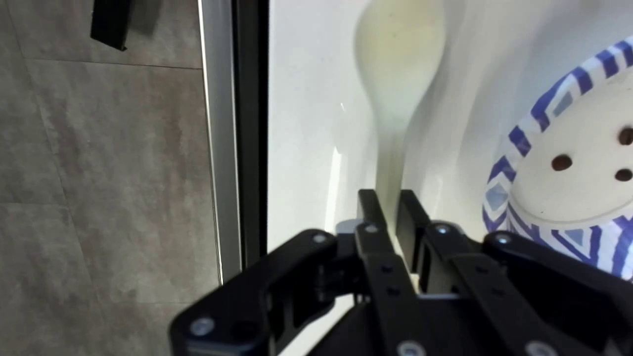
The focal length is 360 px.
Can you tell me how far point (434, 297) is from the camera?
0.10m

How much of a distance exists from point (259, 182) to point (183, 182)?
1.01 meters

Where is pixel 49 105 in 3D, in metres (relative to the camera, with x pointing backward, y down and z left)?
(-1.052, -0.215, 0.782)

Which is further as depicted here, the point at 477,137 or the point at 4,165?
the point at 4,165

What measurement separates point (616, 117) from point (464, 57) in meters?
0.10

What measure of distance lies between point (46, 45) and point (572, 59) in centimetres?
119.7

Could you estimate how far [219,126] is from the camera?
25.4 cm

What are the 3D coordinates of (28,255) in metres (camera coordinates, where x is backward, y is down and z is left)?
(-1.335, 0.280, 1.068)

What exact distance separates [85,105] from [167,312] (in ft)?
2.96

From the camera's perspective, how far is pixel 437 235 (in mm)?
125

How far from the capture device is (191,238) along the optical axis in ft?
4.34

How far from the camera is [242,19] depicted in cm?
22.2

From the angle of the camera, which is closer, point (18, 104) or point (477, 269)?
point (477, 269)

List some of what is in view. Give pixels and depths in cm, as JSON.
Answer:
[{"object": "bowl", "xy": [499, 195], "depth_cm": 17.9}, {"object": "pale spoon", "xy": [398, 47], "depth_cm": 15.4}]

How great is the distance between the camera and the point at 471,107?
19.1cm

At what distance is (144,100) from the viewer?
3.463ft

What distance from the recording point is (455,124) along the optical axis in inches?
7.70

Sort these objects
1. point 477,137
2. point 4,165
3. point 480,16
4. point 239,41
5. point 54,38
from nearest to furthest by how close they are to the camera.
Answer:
point 480,16 → point 477,137 → point 239,41 → point 54,38 → point 4,165
